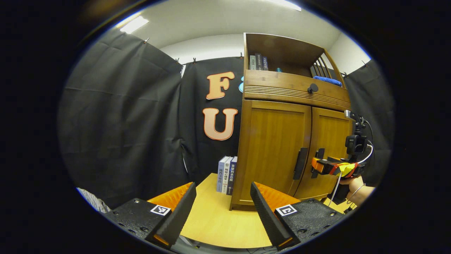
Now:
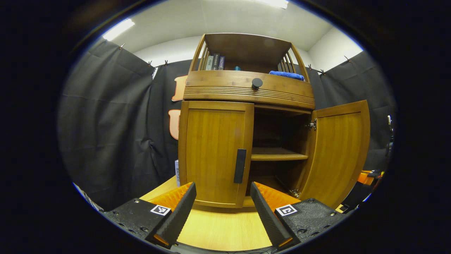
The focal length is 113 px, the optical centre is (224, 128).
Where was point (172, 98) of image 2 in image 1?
[207, 97]
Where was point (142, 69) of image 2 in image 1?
[170, 66]
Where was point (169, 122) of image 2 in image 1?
[204, 121]
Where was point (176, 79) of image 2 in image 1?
[209, 77]
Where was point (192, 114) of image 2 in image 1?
[256, 114]
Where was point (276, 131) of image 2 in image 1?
hidden
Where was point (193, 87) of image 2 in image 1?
[255, 86]
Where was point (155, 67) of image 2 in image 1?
[182, 65]
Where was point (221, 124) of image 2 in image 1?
[285, 124]
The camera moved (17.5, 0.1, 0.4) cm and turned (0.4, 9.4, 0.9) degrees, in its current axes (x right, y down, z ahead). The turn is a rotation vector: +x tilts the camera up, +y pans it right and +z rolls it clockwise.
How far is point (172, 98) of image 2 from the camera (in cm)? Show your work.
Same point in image 1: (207, 97)
Lens distortion: too large to triangulate
Depth by eye ≈ 104.3 cm
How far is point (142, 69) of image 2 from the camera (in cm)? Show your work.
Same point in image 1: (170, 66)
Lens distortion: too large to triangulate
Depth by eye ≈ 85.7 cm
